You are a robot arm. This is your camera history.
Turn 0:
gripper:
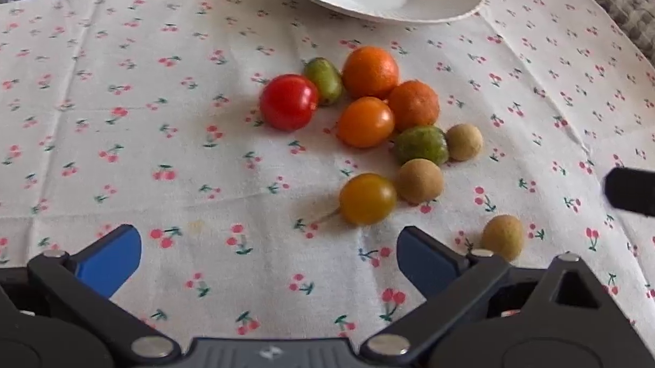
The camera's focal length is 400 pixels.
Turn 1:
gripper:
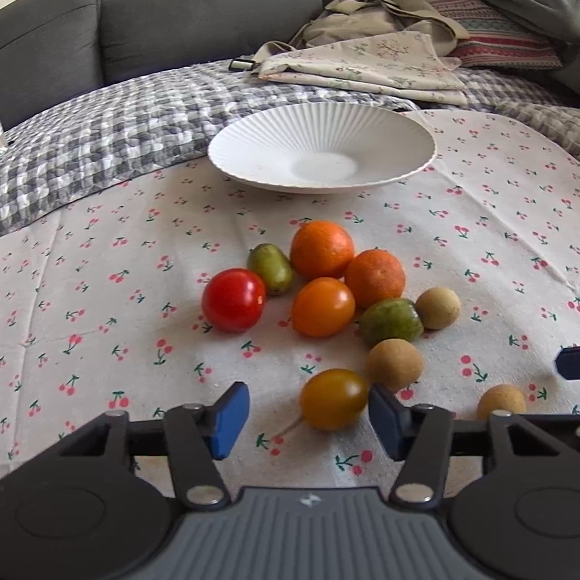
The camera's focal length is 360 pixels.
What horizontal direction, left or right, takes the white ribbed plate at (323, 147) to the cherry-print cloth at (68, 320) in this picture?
left
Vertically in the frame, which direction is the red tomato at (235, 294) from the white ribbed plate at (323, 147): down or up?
down
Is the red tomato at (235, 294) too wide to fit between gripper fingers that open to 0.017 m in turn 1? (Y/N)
Y
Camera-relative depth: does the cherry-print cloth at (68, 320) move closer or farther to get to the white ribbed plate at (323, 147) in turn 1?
farther
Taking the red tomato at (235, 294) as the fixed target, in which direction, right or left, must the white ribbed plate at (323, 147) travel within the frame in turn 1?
left
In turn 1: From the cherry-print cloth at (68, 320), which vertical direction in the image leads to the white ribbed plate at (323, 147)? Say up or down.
up
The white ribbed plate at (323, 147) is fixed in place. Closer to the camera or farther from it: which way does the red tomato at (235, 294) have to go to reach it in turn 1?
farther
